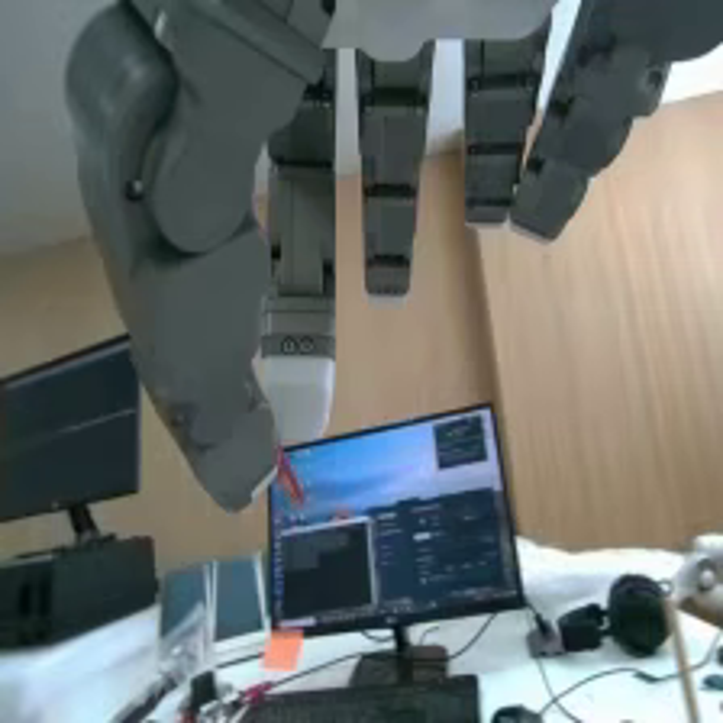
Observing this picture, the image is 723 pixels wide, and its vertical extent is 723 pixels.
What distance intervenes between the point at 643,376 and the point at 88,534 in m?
2.630

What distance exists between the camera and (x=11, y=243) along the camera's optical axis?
3.201 metres

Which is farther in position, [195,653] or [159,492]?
[159,492]

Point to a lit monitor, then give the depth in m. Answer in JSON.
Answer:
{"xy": [395, 524], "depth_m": 0.971}

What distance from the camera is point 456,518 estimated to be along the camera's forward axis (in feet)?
3.097

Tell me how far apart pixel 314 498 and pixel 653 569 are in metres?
0.758

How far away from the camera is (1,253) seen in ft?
10.724

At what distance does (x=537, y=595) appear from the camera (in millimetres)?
939

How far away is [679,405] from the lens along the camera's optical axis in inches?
95.02

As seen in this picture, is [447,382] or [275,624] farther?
[447,382]

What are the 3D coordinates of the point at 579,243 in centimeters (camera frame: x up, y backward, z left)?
(51.1, -256.2, -124.0)

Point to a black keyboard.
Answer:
(385, 702)

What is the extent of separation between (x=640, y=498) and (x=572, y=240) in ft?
3.740

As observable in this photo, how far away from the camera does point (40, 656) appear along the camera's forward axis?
0.900 meters

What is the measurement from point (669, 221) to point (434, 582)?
8.131 feet

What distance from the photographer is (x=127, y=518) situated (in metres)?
2.809

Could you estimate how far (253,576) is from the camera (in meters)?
2.399

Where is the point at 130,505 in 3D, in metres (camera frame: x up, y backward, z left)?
(-0.702, -2.820, 1.512)

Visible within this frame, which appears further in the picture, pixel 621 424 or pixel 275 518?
pixel 621 424
